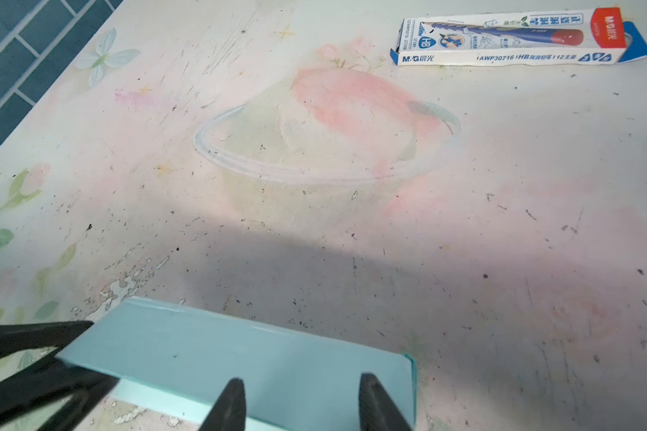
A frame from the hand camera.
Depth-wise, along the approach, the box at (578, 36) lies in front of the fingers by 23.7 cm.
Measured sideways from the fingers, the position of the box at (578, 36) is 25.2 cm right.
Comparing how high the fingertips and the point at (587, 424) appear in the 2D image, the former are higher.
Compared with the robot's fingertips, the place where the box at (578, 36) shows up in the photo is higher.
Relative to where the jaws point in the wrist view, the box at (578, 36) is 11.2 cm up.
